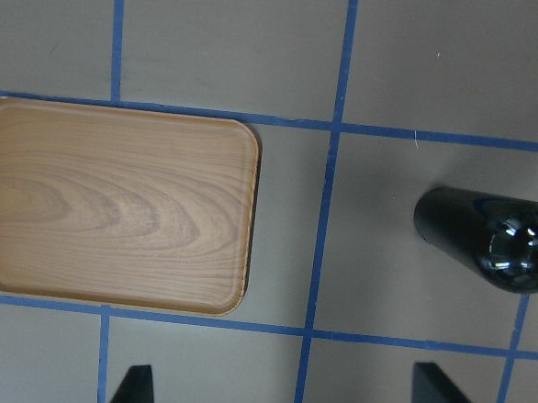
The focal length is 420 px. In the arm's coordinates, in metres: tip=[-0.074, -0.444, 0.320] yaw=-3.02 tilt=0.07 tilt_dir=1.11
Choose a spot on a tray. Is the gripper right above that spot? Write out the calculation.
Tray: at (110, 206)
Where the gripper would land: (268, 224)
Offset right in the image ≈ -0.181 m
Offset up in the image ≈ 0.023 m
Image right, in the arm's axes = (cos(yaw), sin(yaw)) = (cos(-3.02), sin(-3.02)) = (-0.993, -0.121)
Image up, in the arm's axes = (-sin(yaw), cos(yaw)) = (0.121, -0.993)
Move = offset right × image right + offset up × image up = -0.181 × (-0.993, -0.121) + 0.023 × (0.121, -0.993) = (0.183, -0.001) m
New position = tip + move = (-0.074, -0.444) + (0.183, -0.001) = (0.109, -0.445) m
Length of the move = √(0.183² + (-0.001)²) = 0.183 m
Lined up (within 0.02 m)? 0.183 ≥ 0.02, so no
